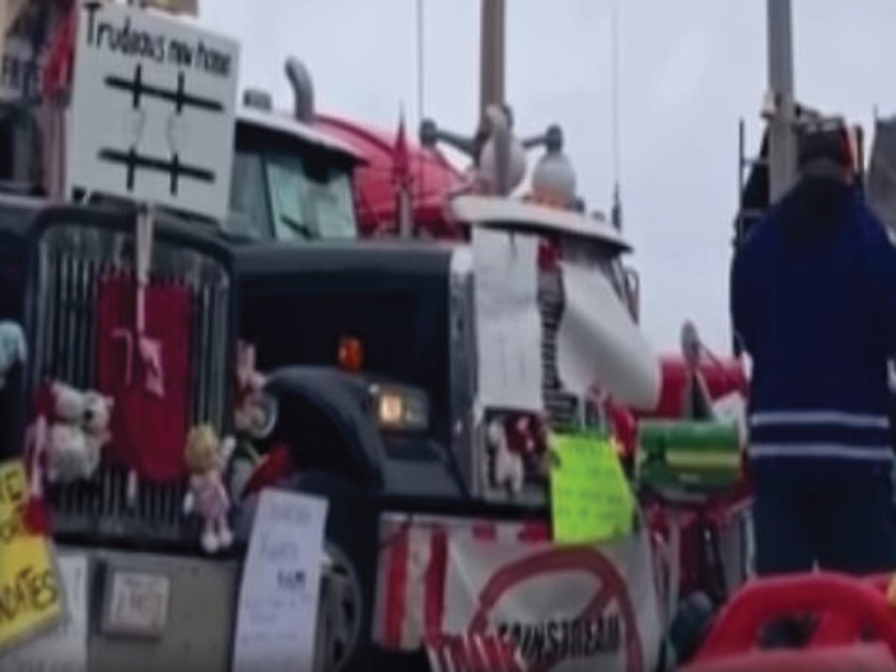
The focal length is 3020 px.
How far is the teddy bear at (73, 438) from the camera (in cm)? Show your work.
Edges: (67, 383), (57, 484)
Physical size ≈ 30.0 cm
Apparent size = sqrt((67 - 57)^2 + (484 - 383)^2) = 101 px
Depth = focal length * physical size / apparent size = 3020 * 30.0 / 101 = 897.0 cm
